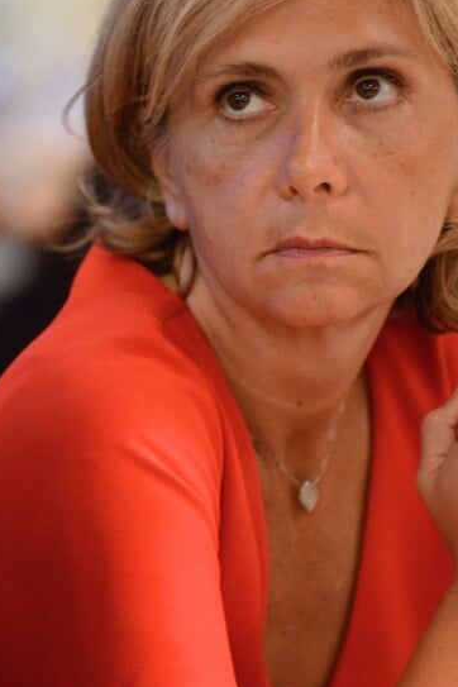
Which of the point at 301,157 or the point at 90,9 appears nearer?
the point at 301,157

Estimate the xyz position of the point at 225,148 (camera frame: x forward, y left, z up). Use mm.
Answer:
(2604, 2, 153)

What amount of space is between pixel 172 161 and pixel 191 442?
0.28 m

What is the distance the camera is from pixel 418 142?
8.64 ft

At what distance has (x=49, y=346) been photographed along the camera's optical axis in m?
2.67

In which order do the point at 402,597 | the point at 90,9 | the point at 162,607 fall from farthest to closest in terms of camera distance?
the point at 90,9 → the point at 402,597 → the point at 162,607

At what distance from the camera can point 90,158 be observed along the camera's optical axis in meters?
3.14

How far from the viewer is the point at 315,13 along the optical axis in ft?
8.27

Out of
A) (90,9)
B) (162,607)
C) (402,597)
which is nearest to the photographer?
(162,607)

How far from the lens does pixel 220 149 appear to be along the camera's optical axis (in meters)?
2.61

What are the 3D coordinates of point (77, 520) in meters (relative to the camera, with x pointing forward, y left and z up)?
(2.45, 0.11, -0.13)

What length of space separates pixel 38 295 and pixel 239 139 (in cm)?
105

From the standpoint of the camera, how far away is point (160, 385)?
2625mm

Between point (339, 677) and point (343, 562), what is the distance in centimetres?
15

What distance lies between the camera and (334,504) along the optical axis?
2980 mm

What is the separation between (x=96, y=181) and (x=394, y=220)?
61 cm

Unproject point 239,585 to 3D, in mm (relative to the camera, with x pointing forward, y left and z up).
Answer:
(2673, -9, -194)

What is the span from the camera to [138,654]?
2.35 metres

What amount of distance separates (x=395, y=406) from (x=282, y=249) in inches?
21.1

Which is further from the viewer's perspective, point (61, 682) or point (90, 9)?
point (90, 9)

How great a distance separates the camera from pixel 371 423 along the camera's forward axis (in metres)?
3.07

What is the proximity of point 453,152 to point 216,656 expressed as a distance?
21.4 inches

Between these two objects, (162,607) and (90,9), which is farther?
(90,9)
